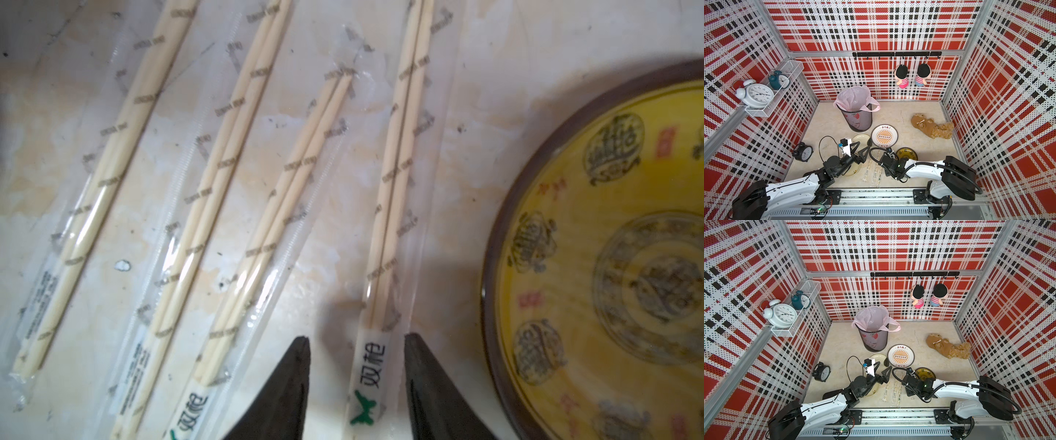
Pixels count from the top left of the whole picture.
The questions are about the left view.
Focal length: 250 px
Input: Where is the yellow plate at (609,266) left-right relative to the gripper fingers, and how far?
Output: right: 10.3 cm
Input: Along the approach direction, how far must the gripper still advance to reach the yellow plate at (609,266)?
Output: 1.9 cm
